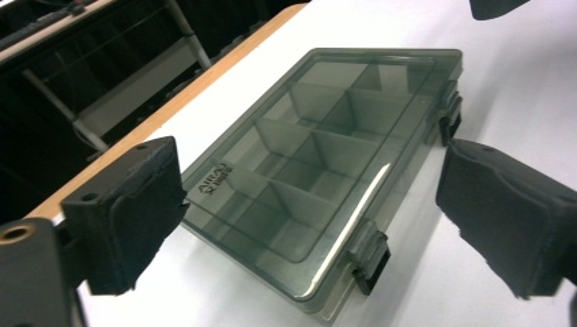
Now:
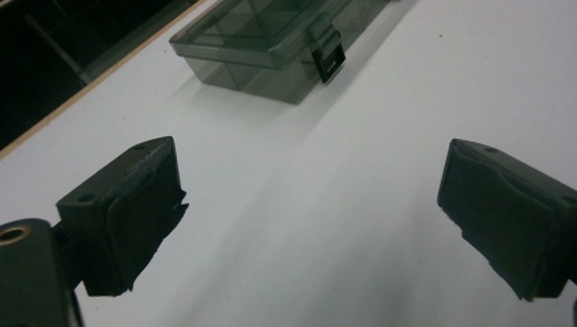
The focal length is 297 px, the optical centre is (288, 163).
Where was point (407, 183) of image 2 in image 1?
out of view
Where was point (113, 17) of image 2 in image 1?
[111, 61]
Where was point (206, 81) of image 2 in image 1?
[205, 238]
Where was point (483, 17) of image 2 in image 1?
hidden
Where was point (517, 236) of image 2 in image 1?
on the gripper
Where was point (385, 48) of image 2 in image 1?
[440, 238]
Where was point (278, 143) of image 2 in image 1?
out of view
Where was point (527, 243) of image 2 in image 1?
on the gripper
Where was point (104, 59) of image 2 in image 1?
[99, 105]
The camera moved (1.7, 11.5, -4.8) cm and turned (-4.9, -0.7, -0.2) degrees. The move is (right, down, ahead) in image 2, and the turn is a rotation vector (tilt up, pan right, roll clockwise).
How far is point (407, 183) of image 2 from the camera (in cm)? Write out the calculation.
Match in image 1: out of view, so can't triangulate
Depth ≈ 14.5 cm
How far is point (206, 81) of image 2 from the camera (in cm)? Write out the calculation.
Match in image 1: (205, 238)
Lens distortion: small
With the camera's turn undone = (205, 238) rotated by (4.9, 0.7, 0.2) degrees = (210, 211)
Shift in y = 211 - 81 = 130 px
Pixels from centre = 211 - 163 = 48 px
Depth = (focal length × move down - pixels from centre × move ahead) / shift = (297 × 11.5 - 48 × (-4.8)) / 130 = (3415.5 - (-230.4)) / 130 = 3645.9 / 130 = 28.0 cm
